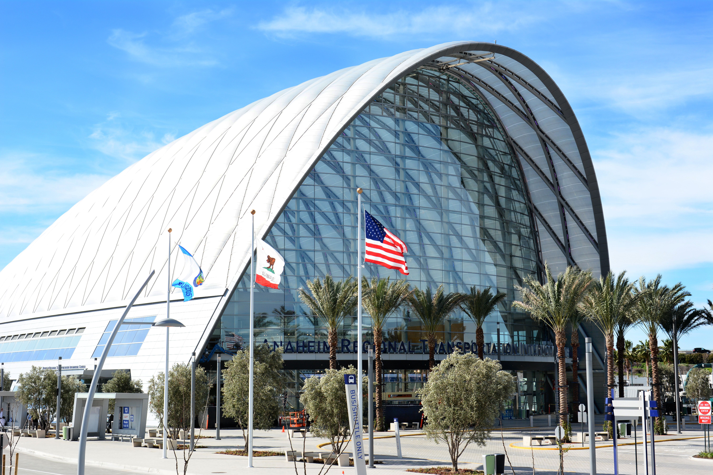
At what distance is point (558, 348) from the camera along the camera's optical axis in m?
44.9

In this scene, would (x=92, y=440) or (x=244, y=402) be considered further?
(x=92, y=440)

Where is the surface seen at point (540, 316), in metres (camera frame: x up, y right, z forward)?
(-5.47, 12.66, 48.12)

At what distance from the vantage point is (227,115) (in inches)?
2707

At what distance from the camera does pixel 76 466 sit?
2759 centimetres

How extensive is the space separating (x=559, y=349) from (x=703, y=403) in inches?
642

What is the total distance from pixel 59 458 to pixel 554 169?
52.0 metres

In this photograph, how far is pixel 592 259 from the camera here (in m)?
68.9

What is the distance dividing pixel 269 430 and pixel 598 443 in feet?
63.7

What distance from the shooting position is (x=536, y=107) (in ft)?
208

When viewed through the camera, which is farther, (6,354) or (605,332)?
(6,354)

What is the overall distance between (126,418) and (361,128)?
29936 millimetres

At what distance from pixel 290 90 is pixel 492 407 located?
44806 mm

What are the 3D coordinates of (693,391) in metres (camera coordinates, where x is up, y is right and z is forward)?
(-14.74, 32.20, 66.75)

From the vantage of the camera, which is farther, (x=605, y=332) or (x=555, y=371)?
(x=555, y=371)

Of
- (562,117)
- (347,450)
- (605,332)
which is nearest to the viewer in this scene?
(347,450)

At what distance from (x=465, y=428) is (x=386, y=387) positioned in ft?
104

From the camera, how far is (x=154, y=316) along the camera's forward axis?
52.5 metres

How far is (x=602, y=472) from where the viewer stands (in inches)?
973

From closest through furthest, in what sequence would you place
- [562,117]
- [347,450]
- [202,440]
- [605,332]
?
1. [347,450]
2. [202,440]
3. [605,332]
4. [562,117]

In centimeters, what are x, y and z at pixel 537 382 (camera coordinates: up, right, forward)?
(-1400, 1750, 6750)

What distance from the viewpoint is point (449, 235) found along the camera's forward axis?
203 feet

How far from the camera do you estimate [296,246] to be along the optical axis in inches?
2140
